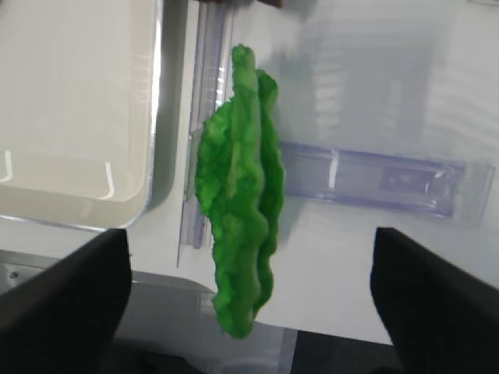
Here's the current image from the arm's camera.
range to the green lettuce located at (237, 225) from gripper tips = 0.4 in
